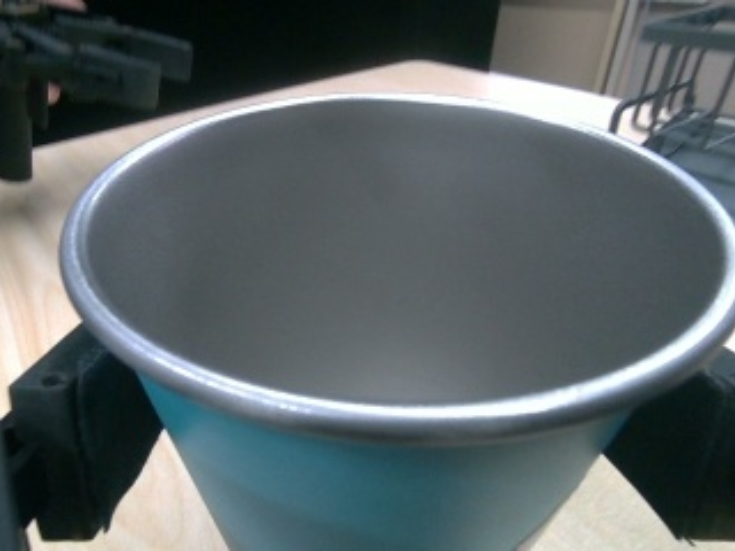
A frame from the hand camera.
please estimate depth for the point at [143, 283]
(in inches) 3.1 inches
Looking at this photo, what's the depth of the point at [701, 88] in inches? 54.6 inches
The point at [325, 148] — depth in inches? 4.5 inches
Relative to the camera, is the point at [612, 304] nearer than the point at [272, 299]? Yes
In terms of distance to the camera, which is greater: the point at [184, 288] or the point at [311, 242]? The point at [311, 242]
